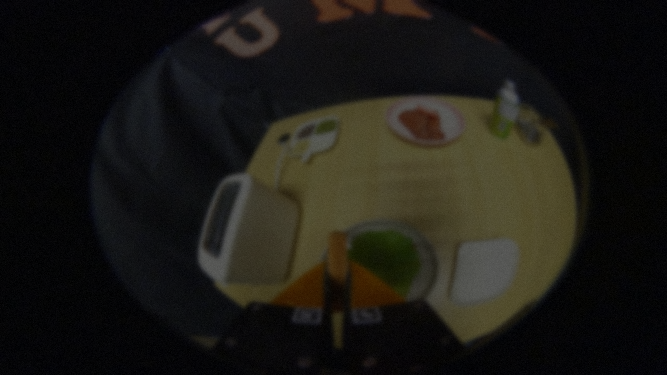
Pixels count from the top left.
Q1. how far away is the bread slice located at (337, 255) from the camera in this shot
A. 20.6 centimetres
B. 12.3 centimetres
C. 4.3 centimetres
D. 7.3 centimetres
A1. B

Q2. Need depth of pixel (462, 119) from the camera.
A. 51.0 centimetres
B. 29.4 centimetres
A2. B

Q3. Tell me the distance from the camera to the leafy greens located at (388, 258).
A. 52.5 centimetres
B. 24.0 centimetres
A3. B

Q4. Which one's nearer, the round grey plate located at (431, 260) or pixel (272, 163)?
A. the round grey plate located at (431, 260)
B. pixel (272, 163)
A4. A

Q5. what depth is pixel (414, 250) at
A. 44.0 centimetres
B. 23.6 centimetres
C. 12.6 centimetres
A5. B

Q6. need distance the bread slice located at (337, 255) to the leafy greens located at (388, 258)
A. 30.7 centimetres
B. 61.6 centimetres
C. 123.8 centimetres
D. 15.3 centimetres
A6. D

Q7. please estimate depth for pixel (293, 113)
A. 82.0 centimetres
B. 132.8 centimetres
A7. A

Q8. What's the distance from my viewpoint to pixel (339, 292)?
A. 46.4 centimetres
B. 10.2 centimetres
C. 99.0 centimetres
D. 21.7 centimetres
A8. B

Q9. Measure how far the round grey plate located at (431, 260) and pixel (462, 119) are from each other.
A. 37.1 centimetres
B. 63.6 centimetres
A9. A

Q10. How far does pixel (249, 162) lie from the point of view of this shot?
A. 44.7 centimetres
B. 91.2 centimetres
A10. B

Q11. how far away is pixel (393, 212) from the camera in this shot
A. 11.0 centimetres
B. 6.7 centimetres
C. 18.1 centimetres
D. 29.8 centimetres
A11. D

